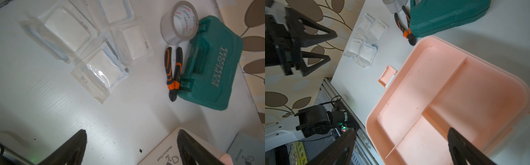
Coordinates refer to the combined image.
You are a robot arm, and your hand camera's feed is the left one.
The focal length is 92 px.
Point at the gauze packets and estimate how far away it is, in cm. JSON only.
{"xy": [103, 70], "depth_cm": 23.2}
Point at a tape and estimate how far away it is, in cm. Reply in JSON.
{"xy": [180, 21], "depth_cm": 29.1}
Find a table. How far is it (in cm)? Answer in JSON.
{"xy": [129, 111], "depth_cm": 26.1}
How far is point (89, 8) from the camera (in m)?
0.211
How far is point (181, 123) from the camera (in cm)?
32.6
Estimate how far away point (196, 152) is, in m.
0.067
